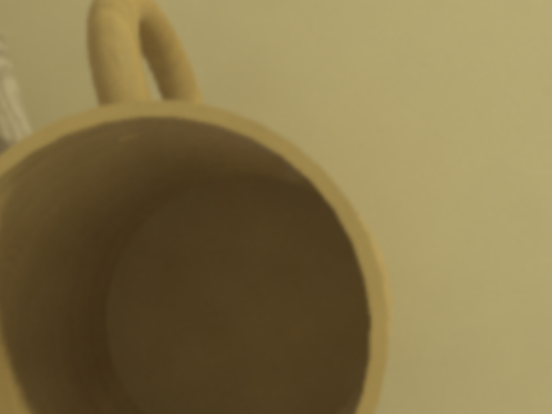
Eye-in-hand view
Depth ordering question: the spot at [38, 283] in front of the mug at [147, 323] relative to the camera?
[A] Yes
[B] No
A
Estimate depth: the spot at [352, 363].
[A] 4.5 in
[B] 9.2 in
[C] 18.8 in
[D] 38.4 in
B
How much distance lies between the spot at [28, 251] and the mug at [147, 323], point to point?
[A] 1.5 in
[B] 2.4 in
B
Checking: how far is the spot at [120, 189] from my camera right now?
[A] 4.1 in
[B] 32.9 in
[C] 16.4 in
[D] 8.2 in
D
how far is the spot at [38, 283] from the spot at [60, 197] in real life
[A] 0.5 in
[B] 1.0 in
B
